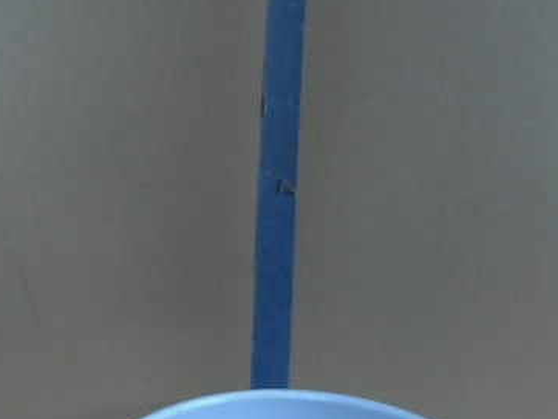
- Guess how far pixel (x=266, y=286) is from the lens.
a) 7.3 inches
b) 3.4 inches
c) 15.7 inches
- a
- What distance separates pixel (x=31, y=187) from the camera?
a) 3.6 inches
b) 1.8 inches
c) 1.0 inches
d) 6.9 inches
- d
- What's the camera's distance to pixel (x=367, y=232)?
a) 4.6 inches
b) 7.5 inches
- b
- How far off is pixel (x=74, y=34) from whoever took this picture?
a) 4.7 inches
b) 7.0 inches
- b
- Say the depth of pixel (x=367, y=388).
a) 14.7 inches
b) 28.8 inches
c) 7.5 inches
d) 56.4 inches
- c
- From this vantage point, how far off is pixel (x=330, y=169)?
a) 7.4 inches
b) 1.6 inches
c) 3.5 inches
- a
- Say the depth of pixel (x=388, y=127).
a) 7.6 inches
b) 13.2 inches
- a
